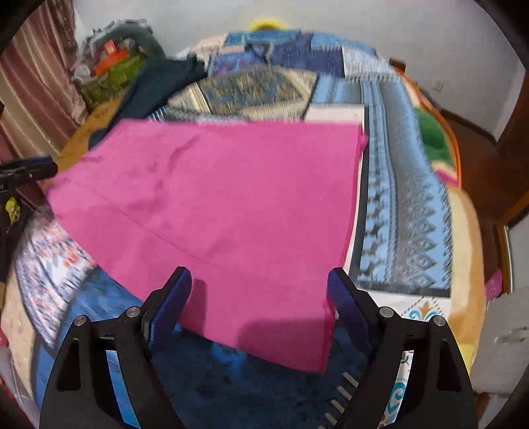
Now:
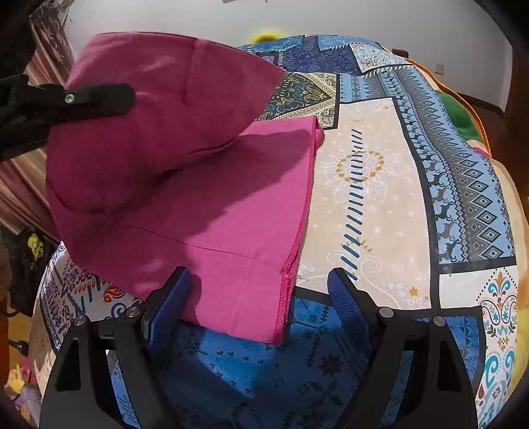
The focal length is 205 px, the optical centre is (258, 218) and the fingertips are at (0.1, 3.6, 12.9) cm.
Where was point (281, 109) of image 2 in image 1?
[249, 102]
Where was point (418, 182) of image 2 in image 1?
[357, 195]
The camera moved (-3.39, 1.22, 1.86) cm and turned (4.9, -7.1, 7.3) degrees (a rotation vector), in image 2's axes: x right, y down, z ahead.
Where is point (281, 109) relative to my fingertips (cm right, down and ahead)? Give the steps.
In image 1: (249, 102)
Lens distortion: too large to triangulate
Depth by eye: about 28.1 cm
Right of the camera: about 3.5 cm
Down from the camera: about -16.8 cm
Offset = (right, down, depth) - fingertips = (3.5, -16.8, 28.1) - (0.1, 3.6, 12.9) = (3.4, -20.4, 15.2) cm
Would the fingertips close on that exact spot? no
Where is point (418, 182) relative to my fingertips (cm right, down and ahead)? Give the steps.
In image 1: (357, 195)
Lens distortion: too large to triangulate
Depth by eye: about 13.5 cm
Right of the camera: about 13.9 cm
Down from the camera: about -3.2 cm
Offset = (right, down, depth) - fingertips = (13.9, -3.2, 13.5) - (0.1, 3.6, 12.9) = (13.8, -6.8, 0.6) cm
Would the fingertips close on that exact spot? no
